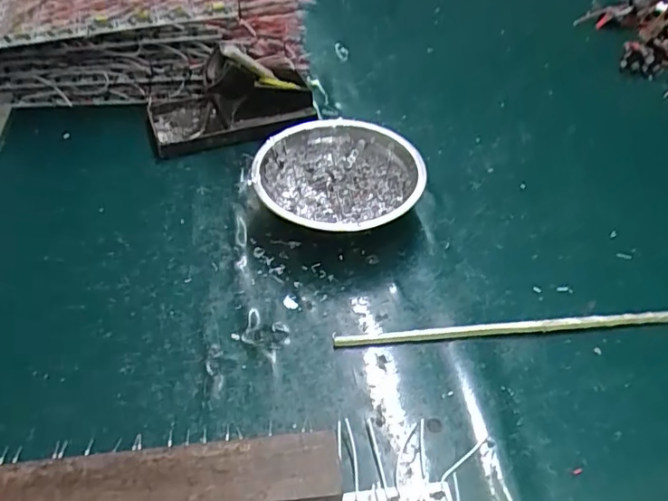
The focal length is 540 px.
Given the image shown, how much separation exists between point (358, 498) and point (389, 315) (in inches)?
4.76

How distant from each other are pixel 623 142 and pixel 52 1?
643 millimetres

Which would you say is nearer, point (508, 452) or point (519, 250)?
point (508, 452)

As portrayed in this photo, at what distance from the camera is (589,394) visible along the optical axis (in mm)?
316

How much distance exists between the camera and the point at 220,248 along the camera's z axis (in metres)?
0.400

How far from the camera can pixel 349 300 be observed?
1.204 ft

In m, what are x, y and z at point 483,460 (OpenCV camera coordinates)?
(0.080, 0.113, 0.288)

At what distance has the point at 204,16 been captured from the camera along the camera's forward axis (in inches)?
19.74

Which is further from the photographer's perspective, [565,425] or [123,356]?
[123,356]

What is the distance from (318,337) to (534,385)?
5.31 inches

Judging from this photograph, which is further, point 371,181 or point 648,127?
point 648,127

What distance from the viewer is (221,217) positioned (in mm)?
428

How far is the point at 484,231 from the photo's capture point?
41.1 centimetres

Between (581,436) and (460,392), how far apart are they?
6.9 centimetres

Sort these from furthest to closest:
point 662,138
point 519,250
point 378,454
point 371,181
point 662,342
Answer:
1. point 662,138
2. point 371,181
3. point 519,250
4. point 662,342
5. point 378,454

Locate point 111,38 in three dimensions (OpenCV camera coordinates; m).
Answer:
(-0.212, -0.202, 0.511)

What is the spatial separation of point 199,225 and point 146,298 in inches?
2.90

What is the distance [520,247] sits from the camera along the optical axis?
39.7 cm

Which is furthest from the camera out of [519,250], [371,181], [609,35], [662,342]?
[609,35]

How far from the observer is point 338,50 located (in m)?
0.574

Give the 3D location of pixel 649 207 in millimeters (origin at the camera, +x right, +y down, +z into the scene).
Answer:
(252, -34, 428)

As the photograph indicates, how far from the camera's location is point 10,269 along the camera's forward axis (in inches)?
26.50

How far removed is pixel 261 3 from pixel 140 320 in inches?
13.82
